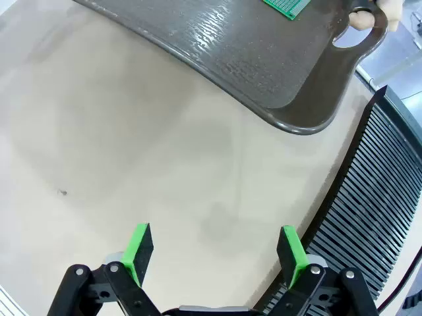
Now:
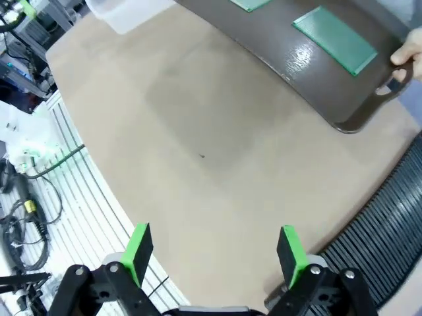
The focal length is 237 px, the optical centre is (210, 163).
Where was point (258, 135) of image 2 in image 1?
[142, 143]
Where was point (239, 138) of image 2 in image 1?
[113, 153]
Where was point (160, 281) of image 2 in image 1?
out of view
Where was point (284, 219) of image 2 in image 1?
[206, 261]
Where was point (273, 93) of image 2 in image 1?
[159, 74]
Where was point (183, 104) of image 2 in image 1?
[34, 115]
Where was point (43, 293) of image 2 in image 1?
out of view
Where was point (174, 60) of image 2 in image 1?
[24, 56]
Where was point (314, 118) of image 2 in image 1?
[226, 101]
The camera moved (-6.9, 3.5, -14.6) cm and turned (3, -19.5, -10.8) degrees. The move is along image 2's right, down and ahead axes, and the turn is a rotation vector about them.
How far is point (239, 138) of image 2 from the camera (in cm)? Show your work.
In image 1: (113, 153)
Lens distortion: too large to triangulate
Estimated depth ≈ 42.9 cm
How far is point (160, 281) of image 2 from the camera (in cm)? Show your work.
In image 1: out of view, so can't triangulate
Estimated depth ≈ 52.7 cm
